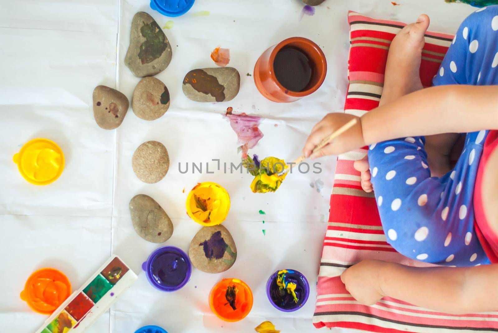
In real life, the painted pebble at pixel (147, 47) is about 8 centimetres long.
Along its longest axis, the paintbrush at pixel (324, 142) measures 10 centimetres.
In reality, the terracotta pot at pixel (271, 80) is 9 centimetres wide.
A grasp on the paint tray with color pans at pixel (91, 298) requires a jaw opening of about 4 centimetres.
The segment joining the painted pebble at pixel (147, 47) and the terracotta pot at pixel (271, 80) has a length of 16 centimetres.
